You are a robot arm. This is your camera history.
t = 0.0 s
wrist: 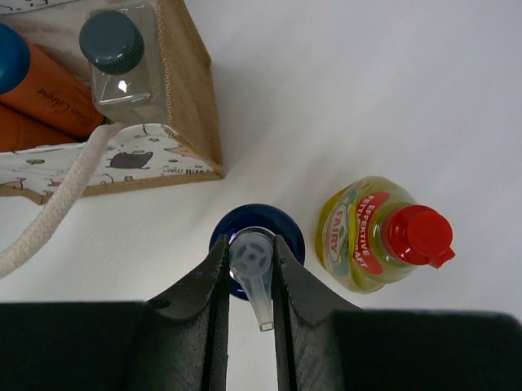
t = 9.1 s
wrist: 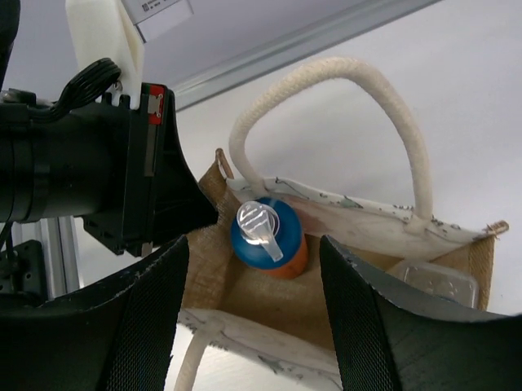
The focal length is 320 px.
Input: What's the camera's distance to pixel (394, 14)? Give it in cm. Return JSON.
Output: {"answer_cm": 47.2}
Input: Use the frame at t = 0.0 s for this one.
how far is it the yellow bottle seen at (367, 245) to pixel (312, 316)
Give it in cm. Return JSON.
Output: {"answer_cm": 12.7}
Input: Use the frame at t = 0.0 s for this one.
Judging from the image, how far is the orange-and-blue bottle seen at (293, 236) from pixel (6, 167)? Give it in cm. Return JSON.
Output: {"answer_cm": 22.3}
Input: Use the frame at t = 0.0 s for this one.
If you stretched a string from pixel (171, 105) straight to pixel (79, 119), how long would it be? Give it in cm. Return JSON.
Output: {"answer_cm": 17.9}
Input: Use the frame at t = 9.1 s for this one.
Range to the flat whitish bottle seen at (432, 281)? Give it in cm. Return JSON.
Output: {"answer_cm": 19.1}
